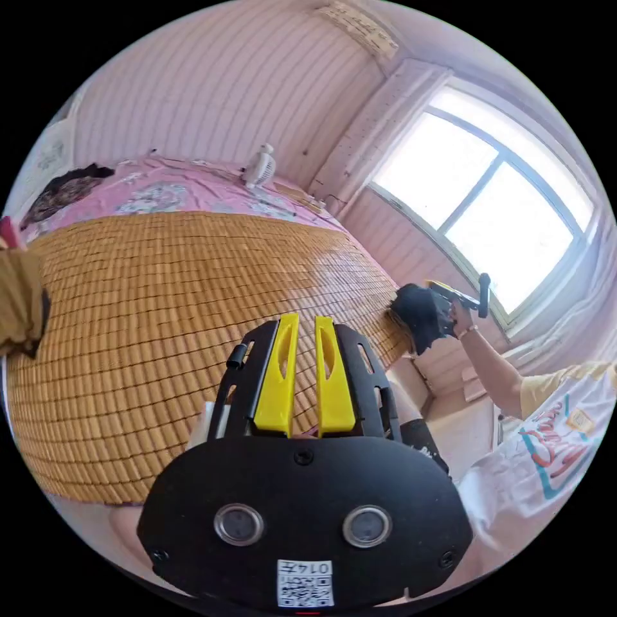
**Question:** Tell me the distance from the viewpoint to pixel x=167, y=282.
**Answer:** Looks like 347 millimeters.

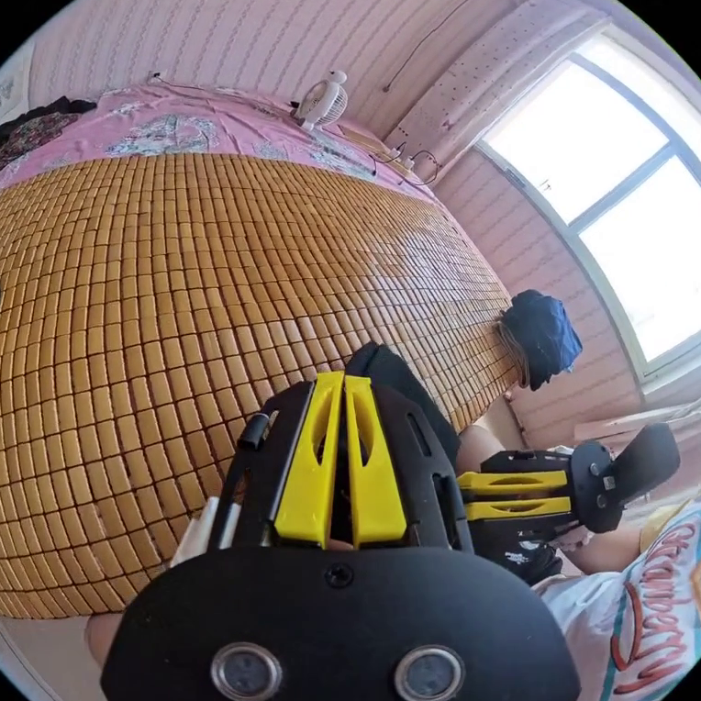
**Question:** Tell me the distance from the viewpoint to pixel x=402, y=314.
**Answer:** Looks like 511 millimeters.

